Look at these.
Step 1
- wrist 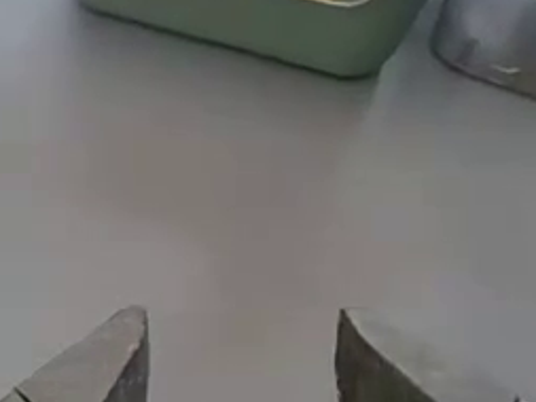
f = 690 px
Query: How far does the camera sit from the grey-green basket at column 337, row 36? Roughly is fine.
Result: around 13 inches
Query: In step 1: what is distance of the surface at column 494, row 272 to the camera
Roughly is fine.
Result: around 12 inches
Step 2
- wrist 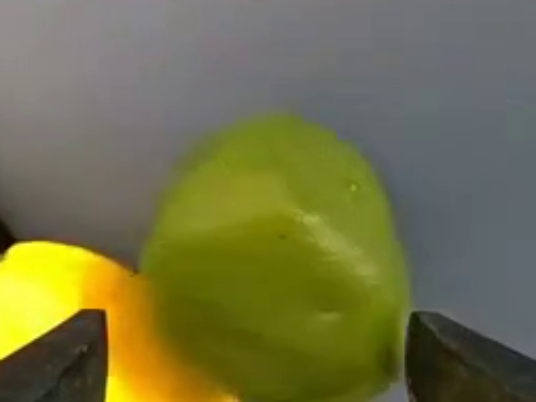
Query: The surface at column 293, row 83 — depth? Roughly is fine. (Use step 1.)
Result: around 14 inches
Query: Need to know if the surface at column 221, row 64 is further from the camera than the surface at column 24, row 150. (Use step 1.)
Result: yep
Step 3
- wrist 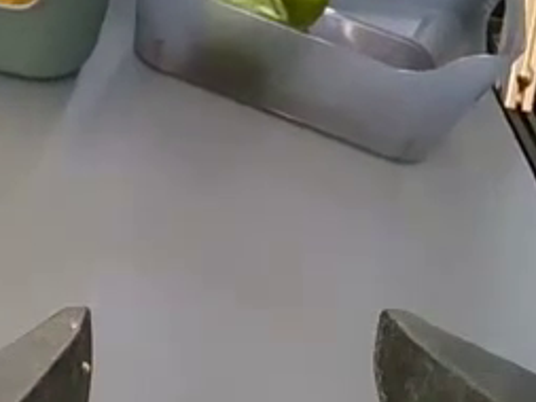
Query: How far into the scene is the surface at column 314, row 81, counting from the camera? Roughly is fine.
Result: around 14 inches
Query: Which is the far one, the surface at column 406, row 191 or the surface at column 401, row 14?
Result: the surface at column 401, row 14
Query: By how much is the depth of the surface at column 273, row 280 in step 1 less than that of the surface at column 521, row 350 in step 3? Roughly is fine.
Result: 2 inches
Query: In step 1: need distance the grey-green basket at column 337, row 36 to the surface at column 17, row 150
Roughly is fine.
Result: around 6 inches
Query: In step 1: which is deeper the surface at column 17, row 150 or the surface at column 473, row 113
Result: the surface at column 473, row 113
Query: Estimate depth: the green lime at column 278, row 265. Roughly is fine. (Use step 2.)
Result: around 4 inches
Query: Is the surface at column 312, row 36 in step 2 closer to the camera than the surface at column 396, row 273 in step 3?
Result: yep
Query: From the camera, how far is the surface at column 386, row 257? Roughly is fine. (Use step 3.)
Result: around 13 inches
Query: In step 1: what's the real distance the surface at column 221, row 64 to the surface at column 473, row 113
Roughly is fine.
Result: around 5 inches
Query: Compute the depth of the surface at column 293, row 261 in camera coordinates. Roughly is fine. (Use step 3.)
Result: around 13 inches
